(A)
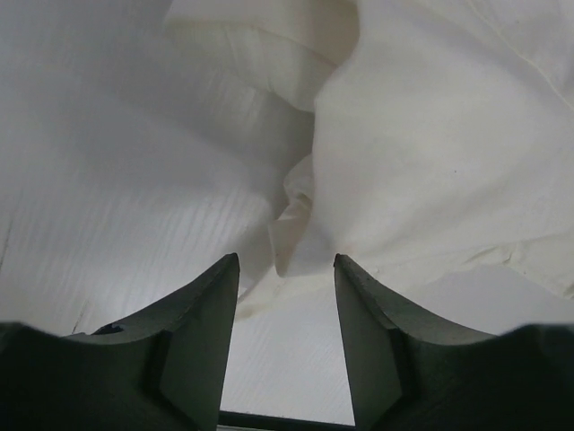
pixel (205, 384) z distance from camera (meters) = 0.10
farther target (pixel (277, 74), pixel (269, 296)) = pixel (269, 296)
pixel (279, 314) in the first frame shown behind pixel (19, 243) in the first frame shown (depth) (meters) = 0.06
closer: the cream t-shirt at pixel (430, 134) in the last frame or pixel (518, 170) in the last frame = cream t-shirt at pixel (430, 134) in the last frame
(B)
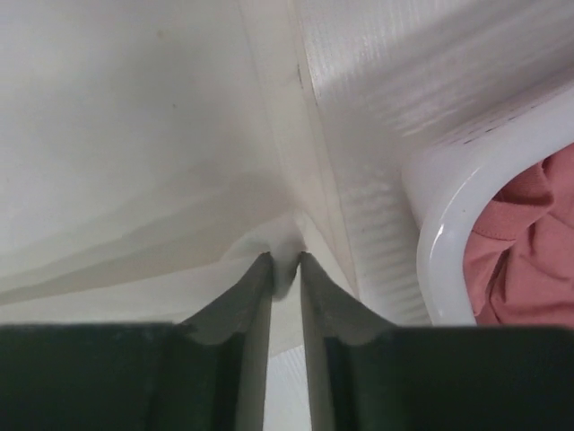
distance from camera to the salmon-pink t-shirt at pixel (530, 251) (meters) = 0.20
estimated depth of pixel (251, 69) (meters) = 0.18
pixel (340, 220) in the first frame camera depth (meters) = 0.16
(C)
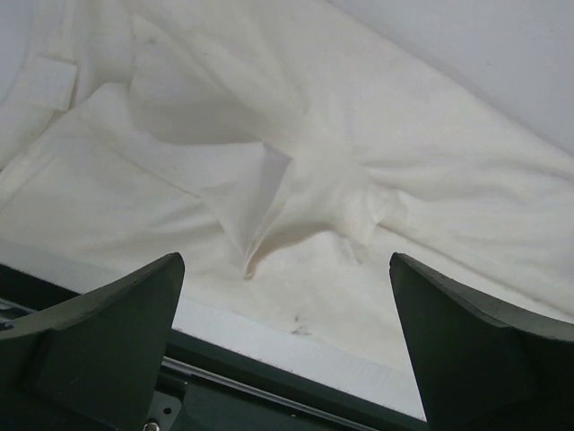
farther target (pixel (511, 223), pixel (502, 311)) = pixel (511, 223)
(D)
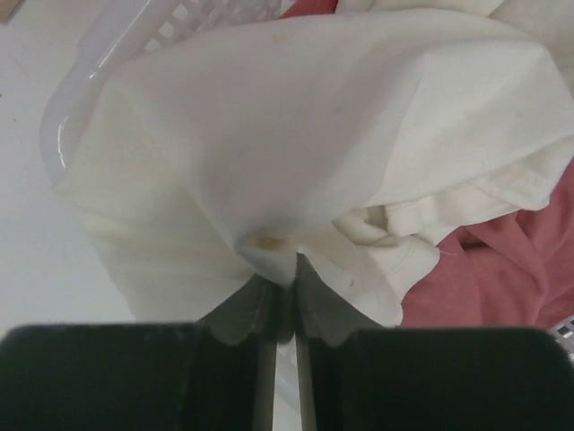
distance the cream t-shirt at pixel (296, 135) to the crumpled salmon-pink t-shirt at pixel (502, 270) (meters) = 0.18
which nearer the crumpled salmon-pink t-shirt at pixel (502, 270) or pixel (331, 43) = pixel (331, 43)
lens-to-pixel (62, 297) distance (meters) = 0.33
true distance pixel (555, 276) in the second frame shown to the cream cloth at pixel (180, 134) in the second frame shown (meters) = 0.23
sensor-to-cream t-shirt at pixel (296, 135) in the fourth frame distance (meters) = 0.14
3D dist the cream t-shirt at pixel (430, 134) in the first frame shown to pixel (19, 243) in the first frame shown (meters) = 0.20
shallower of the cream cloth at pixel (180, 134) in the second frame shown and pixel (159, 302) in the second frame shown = cream cloth at pixel (180, 134) in the second frame shown
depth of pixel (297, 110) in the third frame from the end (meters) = 0.19
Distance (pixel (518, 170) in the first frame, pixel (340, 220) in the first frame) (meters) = 0.12
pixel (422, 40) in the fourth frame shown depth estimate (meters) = 0.15
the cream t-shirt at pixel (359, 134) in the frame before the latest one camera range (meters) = 0.27
